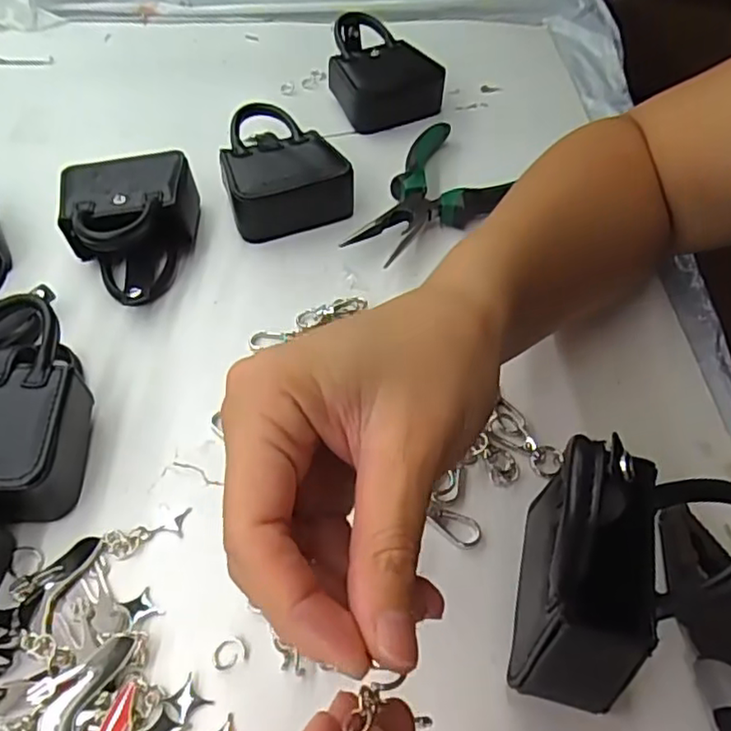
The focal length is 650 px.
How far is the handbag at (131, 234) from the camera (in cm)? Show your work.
Edge pixels: (132, 156), (132, 307)
Real size ≈ 9.0 cm
Apparent size = 307 − 156 = 151 px
Depth = focal length × real size ÷ apparent size = 650 × 9.0 ÷ 151 = 38.7 cm
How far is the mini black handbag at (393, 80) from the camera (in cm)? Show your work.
Edge pixels: (364, 12), (364, 134)
Real size ≈ 9.6 cm
Apparent size = 134 − 12 = 122 px
Depth = focal length × real size ÷ apparent size = 650 × 9.6 ÷ 122 = 51.1 cm
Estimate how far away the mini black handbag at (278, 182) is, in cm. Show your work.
Edge pixels: (261, 102), (261, 242)
Real size ≈ 9.3 cm
Apparent size = 242 − 102 = 140 px
Depth = focal length × real size ÷ apparent size = 650 × 9.3 ÷ 140 = 43.2 cm
